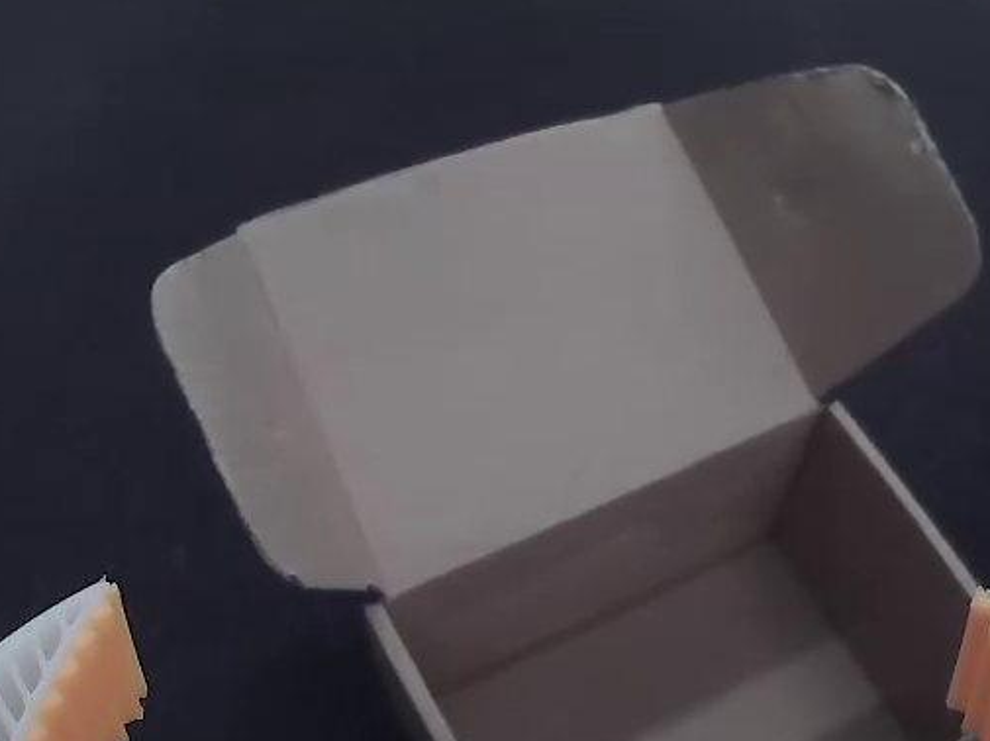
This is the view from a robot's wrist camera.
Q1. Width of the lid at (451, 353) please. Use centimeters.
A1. 12.6

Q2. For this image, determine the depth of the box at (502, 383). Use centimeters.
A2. 34.0

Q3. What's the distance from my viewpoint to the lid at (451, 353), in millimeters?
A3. 338

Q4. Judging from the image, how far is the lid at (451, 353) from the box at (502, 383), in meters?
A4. 0.018

